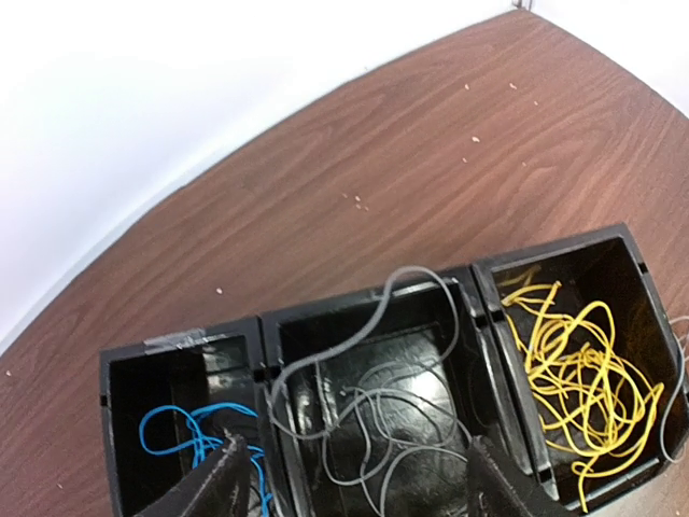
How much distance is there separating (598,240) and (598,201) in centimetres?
13.7

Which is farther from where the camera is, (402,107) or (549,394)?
(402,107)

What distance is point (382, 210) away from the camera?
309mm

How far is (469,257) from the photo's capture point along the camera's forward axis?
28.3cm

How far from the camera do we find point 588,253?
7.93 inches

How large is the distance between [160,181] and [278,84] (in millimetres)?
171

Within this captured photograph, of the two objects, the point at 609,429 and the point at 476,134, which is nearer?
the point at 609,429

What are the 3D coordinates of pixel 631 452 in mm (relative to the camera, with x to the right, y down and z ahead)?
(188, 124, 174)

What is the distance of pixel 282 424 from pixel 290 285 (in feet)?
0.446

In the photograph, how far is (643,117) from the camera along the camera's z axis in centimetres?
33.3

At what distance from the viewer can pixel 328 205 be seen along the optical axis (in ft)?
1.039

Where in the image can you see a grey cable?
(350, 343)

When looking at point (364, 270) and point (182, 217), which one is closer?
point (364, 270)

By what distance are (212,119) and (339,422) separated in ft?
1.059

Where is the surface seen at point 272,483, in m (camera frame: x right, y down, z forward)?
(-0.041, 0.109, 0.160)

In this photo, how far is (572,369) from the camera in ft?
0.757

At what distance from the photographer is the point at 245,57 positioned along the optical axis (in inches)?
12.51

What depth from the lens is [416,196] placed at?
0.312m
